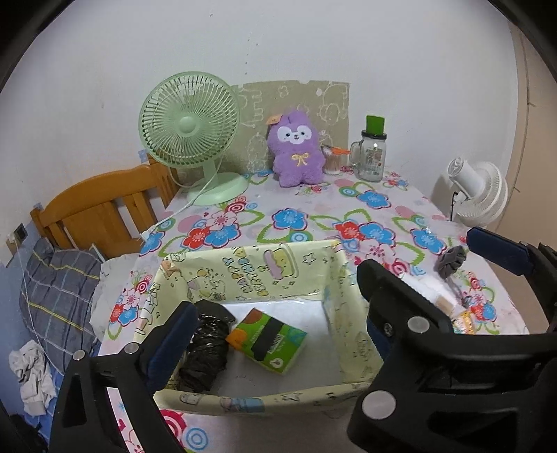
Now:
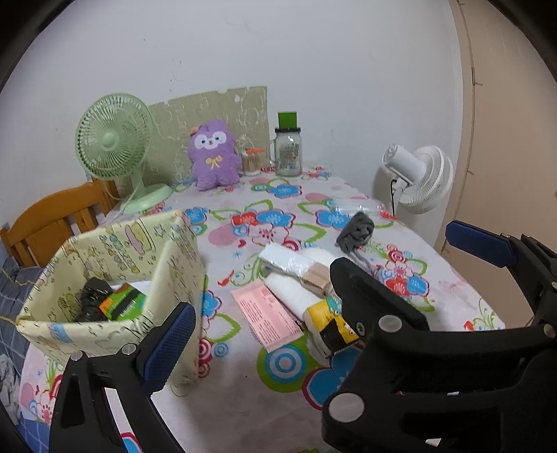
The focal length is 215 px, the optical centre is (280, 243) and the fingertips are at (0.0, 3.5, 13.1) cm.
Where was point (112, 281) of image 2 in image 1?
[226, 301]
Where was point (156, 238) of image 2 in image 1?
[302, 265]
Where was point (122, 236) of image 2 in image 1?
[257, 260]
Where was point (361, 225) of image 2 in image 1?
[460, 258]
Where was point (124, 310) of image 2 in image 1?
[271, 346]
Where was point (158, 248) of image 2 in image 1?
[301, 275]
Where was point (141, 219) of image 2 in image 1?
[289, 245]
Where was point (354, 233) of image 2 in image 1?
[453, 264]
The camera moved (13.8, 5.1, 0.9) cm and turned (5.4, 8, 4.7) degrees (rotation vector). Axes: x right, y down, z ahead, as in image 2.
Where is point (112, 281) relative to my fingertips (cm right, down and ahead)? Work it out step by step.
Same point in image 1: (226, 301)
Lens distortion: too large to triangulate
Estimated depth ≈ 22.9 cm
Right of the camera ≈ -23.4 cm
Down from the camera ≈ 5.2 cm
Offset = (right, down, depth) - fingertips = (-23.4, 5.2, 22.9) - (0.0, 3.5, 13.1) = (-23.4, 1.7, 9.8) cm
Between the fingers? no
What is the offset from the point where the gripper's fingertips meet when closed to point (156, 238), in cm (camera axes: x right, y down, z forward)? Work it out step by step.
Same point in image 1: (302, 265)
Lens distortion: too large to triangulate
Estimated depth ≈ 21.9 cm
Right of the camera ≈ -14.3 cm
Down from the camera ≈ -0.5 cm
Offset = (right, down, depth) - fingertips = (-14.3, -0.5, 21.9) - (0.0, 3.5, 13.1) = (-14.3, -4.0, 8.8) cm
Between the fingers? no
